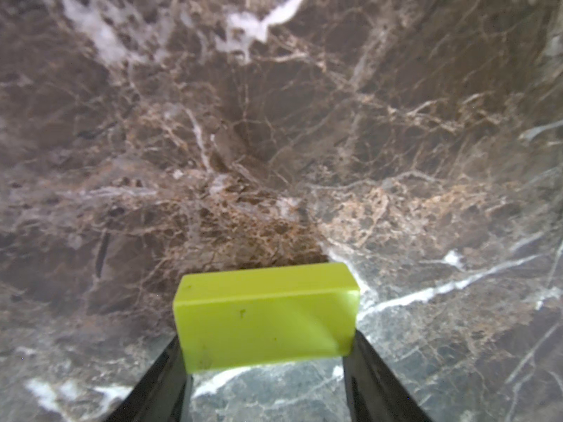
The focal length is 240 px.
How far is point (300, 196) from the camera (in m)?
0.088
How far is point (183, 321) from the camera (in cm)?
7.7
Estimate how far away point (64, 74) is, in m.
0.068
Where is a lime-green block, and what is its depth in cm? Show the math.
Position in the image: (269, 315)
Opposite edges: (176, 325), (358, 304)
Span in pixels = sqrt((358 - 176)^2 + (325 - 304)^2) = 183 px
Physical span ≈ 6.2 cm
Distance from the camera = focal length * physical span / span in pixels = 240 * 6.2 / 183 = 8.1 cm
